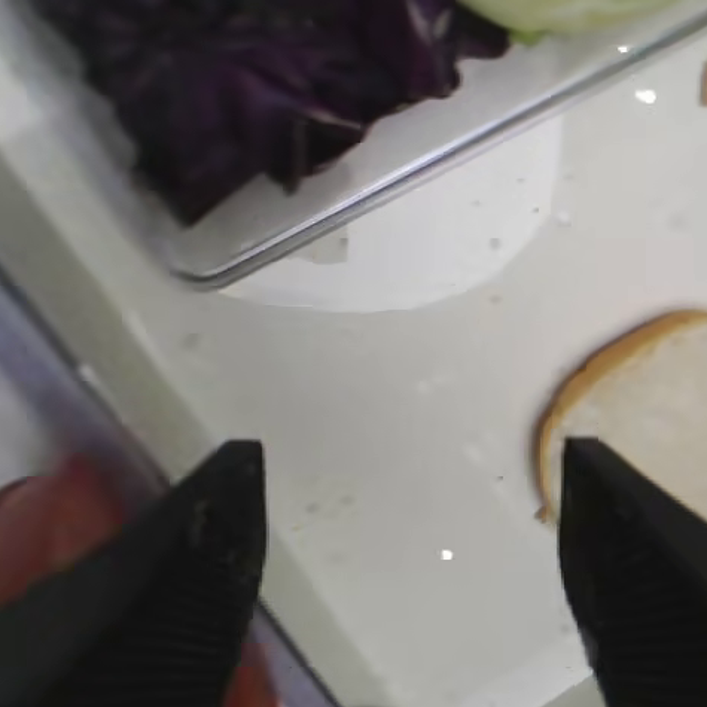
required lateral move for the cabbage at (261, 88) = left
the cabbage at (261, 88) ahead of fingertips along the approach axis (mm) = 50
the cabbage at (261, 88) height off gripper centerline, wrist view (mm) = 60 up
